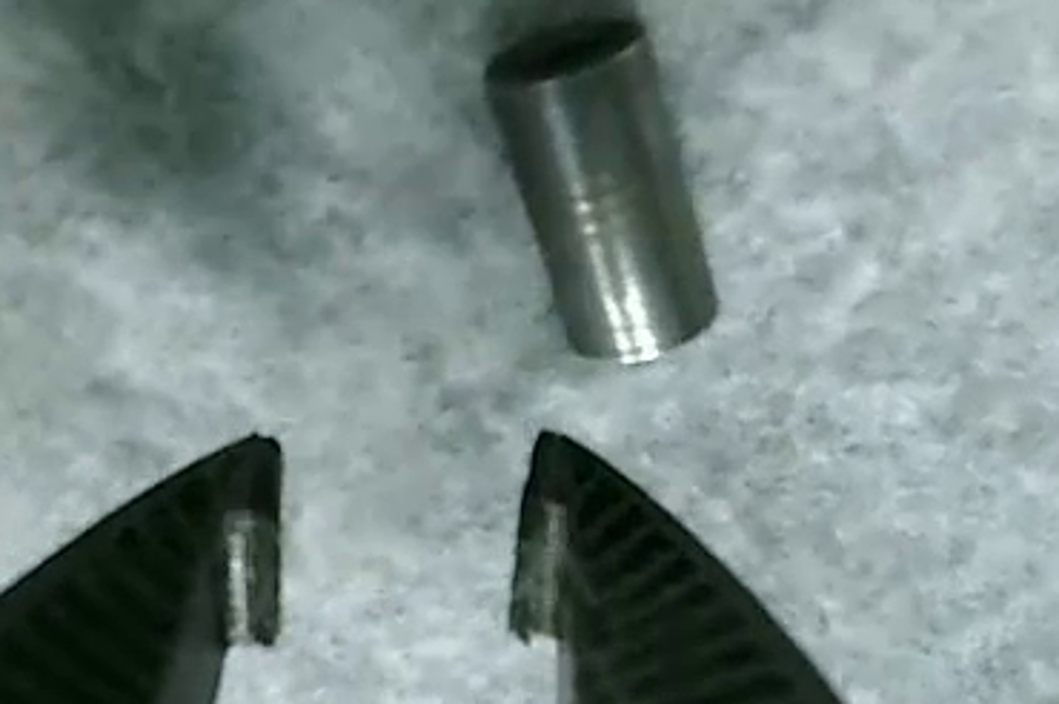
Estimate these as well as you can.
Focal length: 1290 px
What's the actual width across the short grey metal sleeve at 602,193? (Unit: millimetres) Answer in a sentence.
The physical width of the short grey metal sleeve at 602,193 comes out to 17 mm.
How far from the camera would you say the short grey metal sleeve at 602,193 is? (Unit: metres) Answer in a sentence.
The camera sees the short grey metal sleeve at 602,193 at a depth of 0.135 m.
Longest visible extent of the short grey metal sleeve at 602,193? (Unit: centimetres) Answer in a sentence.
Tip to tip, the short grey metal sleeve at 602,193 measures about 3.7 cm.
